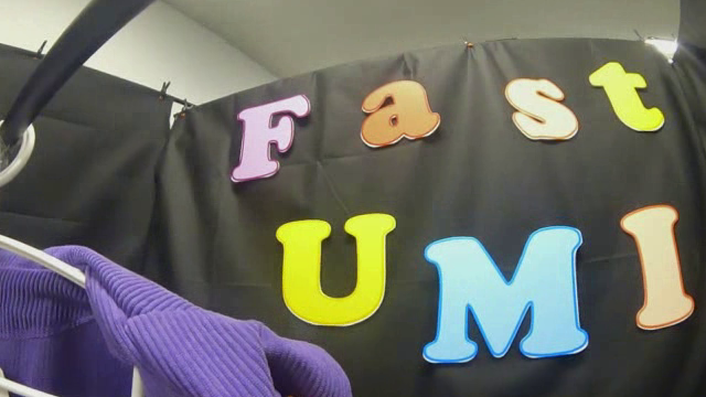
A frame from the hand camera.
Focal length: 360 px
- Find the distance between the rail at (x=97, y=18) and the camera. Round it.
- 3 in
- What's the depth to the surface at (x=199, y=243)? Round it.
- 42 in
- If I drew a straight line from the surface at (x=478, y=376) to the rail at (x=97, y=18), how long would it be? Round it.
- 30 in
- Identify whichever of the surface at (x=478, y=376) and the surface at (x=362, y=357) lies farther from the camera.
- the surface at (x=362, y=357)
- Estimate depth: the surface at (x=343, y=226). Round it.
- 35 in
- Need the farther of the surface at (x=480, y=287) and the surface at (x=549, y=349) from the camera.
- the surface at (x=480, y=287)
- Please tell me the depth of the surface at (x=488, y=388) as seen from the camera. Round it.
- 22 in
- What's the spatial distance between the surface at (x=199, y=243) and the surface at (x=549, y=349)? Round it.
- 41 in
